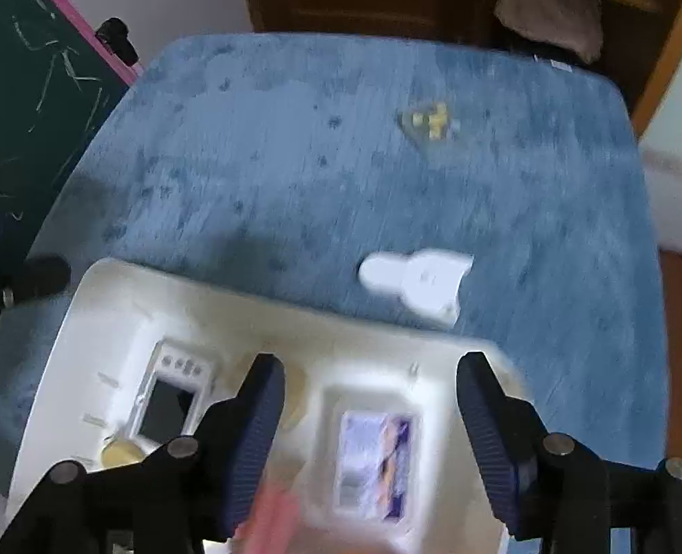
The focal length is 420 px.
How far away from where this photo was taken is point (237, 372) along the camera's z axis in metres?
0.321

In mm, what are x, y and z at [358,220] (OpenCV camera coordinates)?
(16, -50, 375)

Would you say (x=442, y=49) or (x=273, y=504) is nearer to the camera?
(x=273, y=504)

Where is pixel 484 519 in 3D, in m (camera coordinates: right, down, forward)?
(0.086, 0.153, 0.223)

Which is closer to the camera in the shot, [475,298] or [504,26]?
[475,298]

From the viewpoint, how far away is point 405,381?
1.000 feet

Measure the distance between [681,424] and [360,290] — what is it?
3.479 ft

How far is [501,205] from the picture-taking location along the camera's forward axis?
366 mm

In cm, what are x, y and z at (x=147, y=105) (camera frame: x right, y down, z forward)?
(-26.0, -22.1, 48.8)

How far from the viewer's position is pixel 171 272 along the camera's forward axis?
0.372 m

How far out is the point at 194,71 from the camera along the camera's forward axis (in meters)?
0.510

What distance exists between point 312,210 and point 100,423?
0.270 metres

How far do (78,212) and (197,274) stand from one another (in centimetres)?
19.7

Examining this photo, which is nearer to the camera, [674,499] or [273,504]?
[674,499]

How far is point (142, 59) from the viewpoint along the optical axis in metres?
0.997

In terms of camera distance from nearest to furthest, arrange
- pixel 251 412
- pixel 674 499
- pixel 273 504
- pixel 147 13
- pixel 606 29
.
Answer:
pixel 674 499 → pixel 251 412 → pixel 273 504 → pixel 606 29 → pixel 147 13

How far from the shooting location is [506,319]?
1.050 feet

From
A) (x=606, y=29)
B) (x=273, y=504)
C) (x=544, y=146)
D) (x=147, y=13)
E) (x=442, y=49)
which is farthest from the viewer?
(x=147, y=13)

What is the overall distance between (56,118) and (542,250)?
708 mm

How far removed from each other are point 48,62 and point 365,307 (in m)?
0.638

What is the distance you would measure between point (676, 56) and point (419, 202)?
642mm

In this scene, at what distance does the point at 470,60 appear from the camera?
46.4 cm

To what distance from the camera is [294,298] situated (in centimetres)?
34.8
